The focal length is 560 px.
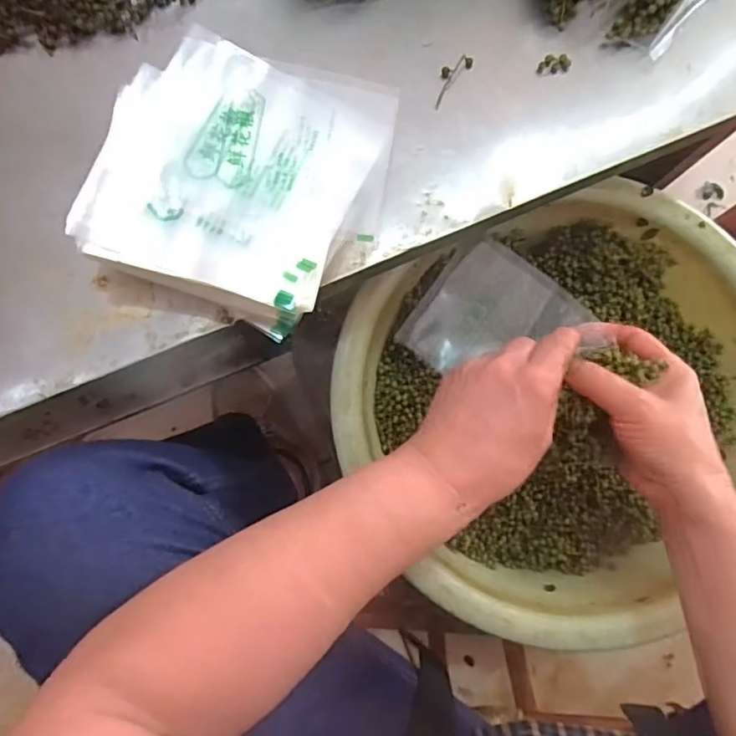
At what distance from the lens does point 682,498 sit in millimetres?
342

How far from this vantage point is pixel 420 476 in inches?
12.67

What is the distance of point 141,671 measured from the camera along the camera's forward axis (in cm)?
25.8

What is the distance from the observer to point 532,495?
51.5cm

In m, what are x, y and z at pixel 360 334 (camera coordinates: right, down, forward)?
(-0.006, -0.028, 0.455)

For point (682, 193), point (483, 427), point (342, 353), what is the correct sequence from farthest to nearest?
point (682, 193) → point (342, 353) → point (483, 427)

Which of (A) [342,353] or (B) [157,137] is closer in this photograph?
(B) [157,137]

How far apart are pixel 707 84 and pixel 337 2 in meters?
0.272

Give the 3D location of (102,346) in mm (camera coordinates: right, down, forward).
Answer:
(-178, -14, 377)

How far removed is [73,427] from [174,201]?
0.379 metres

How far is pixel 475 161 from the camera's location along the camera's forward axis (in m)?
0.395

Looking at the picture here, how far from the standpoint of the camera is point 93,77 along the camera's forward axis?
0.393 metres

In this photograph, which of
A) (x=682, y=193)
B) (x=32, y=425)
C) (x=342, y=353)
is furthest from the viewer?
(x=682, y=193)

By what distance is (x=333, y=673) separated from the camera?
0.365 m

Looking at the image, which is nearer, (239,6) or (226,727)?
(226,727)

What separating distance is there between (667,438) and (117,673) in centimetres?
32.8

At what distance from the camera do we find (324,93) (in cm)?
35.3

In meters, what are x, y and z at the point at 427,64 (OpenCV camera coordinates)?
(0.043, -0.217, 0.401)

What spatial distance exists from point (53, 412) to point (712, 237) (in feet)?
2.143

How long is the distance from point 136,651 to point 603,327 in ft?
1.165

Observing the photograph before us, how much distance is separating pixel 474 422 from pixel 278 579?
140 mm

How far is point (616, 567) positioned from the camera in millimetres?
512

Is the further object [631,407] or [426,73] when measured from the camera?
[426,73]
